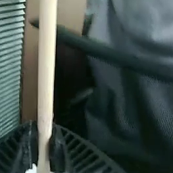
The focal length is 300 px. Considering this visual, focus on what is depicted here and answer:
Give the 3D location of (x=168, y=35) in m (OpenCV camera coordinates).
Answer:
(0.159, -0.100, 0.602)

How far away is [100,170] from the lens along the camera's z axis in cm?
10.2

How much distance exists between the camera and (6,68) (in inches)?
42.13

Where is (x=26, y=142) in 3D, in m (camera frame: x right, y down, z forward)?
(-0.024, 0.023, 0.118)

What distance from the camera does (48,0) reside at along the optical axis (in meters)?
0.124

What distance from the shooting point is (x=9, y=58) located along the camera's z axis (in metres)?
1.068

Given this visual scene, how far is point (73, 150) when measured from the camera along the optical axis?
0.114 m

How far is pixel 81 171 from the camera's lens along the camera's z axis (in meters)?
0.101

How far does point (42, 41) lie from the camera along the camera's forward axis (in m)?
0.130

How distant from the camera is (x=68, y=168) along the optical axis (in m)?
0.104

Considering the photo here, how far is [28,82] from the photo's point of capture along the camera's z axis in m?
1.191
